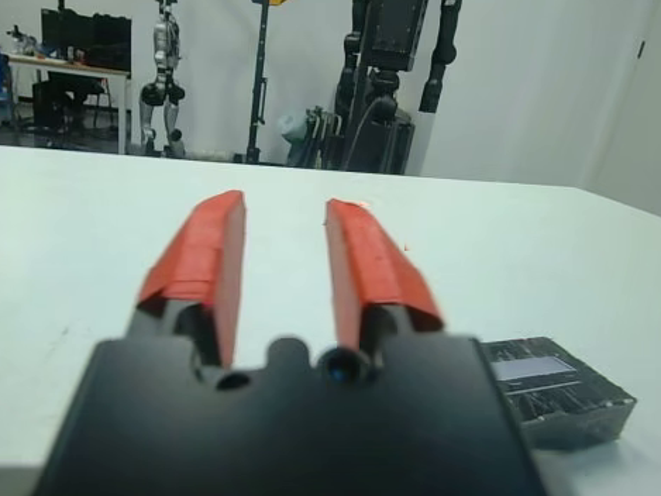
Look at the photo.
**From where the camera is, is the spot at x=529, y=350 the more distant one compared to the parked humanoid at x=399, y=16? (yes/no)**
no

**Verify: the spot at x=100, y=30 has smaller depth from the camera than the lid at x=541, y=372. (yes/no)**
no

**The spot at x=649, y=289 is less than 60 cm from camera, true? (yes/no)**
yes

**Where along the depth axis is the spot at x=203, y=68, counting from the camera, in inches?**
approximately 99.2 in

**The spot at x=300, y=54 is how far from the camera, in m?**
approximately 2.612 m

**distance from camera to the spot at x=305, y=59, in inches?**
approximately 103.4 in

